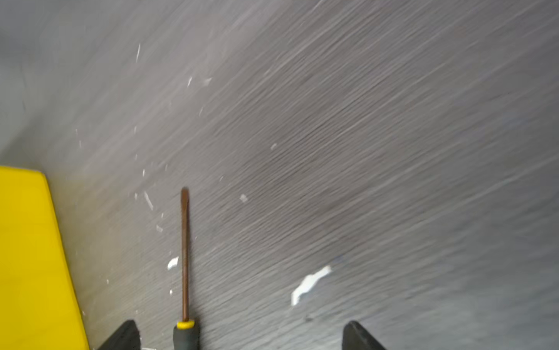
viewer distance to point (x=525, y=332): 0.140 m
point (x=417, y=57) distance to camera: 0.165 m
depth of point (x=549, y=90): 0.147 m
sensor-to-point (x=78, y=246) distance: 0.237 m
